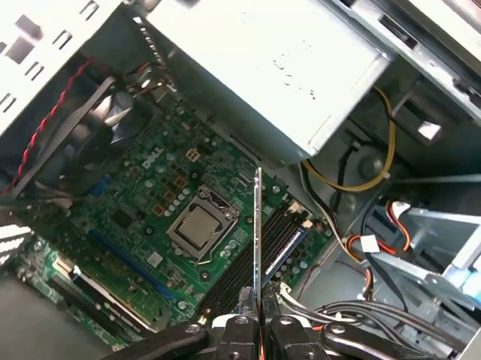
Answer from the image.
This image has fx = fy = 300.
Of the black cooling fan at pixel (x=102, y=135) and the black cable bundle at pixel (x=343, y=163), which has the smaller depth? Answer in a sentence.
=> It looks like the black cooling fan is nearer.
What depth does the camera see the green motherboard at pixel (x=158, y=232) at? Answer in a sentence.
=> I'd estimate 31.3 centimeters.
